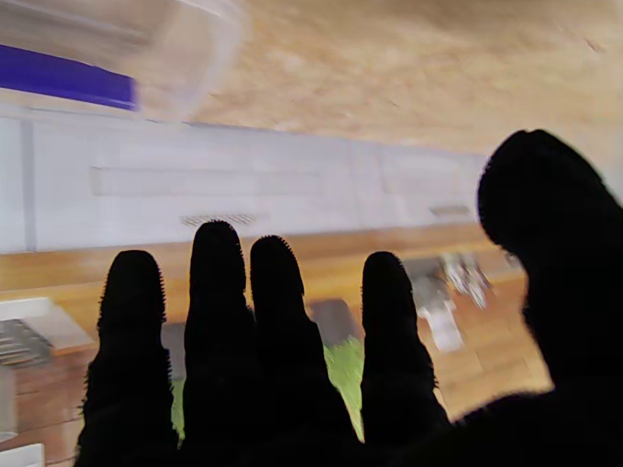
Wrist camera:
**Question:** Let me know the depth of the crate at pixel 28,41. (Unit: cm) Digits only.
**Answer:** 24.1

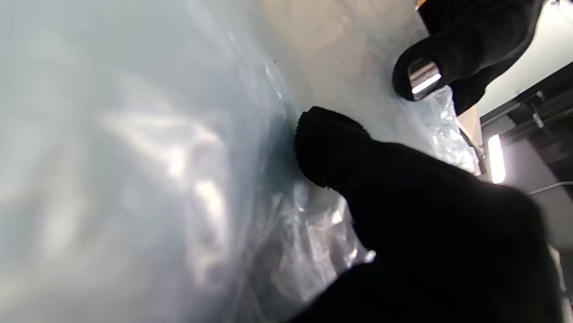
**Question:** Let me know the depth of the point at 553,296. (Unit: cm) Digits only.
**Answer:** 4.3

